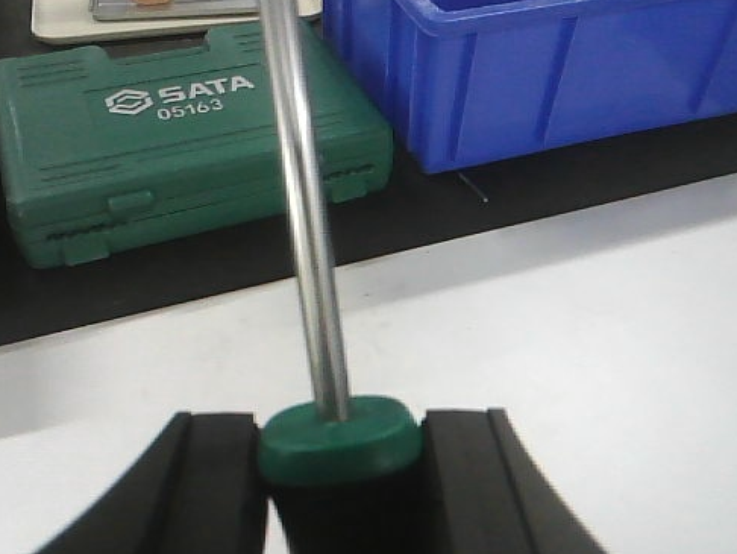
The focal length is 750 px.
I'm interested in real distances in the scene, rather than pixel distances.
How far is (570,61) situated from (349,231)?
26.2 centimetres

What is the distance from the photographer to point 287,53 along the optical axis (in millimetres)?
114

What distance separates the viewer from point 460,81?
2.247ft

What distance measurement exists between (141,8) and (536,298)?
666 millimetres

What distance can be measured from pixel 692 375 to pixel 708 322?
71 mm

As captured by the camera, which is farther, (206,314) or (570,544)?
(206,314)

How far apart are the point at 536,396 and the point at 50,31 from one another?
74.3cm

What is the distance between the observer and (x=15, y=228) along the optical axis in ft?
1.955

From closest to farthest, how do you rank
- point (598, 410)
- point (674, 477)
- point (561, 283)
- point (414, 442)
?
point (414, 442)
point (674, 477)
point (598, 410)
point (561, 283)

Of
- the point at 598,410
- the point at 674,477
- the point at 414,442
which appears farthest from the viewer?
the point at 598,410

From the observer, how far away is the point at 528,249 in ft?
2.425

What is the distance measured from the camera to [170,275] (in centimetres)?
66.1

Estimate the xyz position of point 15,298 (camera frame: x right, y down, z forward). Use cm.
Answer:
(-29.7, 1.8, 62.3)

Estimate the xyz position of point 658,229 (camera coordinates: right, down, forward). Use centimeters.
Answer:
(29.2, -4.8, 77.0)

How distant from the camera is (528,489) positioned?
3.76 inches

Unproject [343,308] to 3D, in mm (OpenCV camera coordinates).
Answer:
(-22, 29, 668)

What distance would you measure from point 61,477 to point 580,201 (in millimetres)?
553

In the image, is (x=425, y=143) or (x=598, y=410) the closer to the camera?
(x=598, y=410)

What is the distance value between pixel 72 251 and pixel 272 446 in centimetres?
56.4

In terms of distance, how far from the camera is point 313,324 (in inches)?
4.67

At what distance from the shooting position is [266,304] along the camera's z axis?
0.668 meters

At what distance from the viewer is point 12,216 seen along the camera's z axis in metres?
0.591
